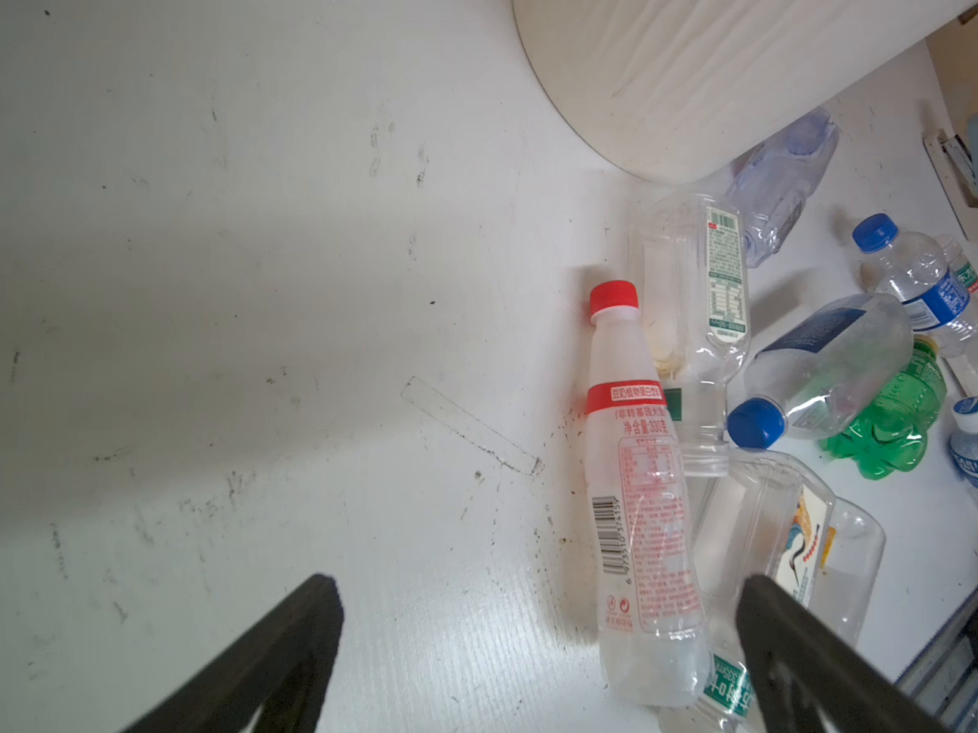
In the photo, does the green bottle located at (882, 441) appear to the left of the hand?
No.
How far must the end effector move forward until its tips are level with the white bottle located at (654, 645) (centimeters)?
5.0cm.
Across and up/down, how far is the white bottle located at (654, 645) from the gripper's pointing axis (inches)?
Right by 2.0in and down by 4.1in.
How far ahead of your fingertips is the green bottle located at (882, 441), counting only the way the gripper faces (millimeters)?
191mm.
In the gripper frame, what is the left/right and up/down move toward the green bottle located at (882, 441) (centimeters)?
Right by 26.0cm and down by 10.1cm.
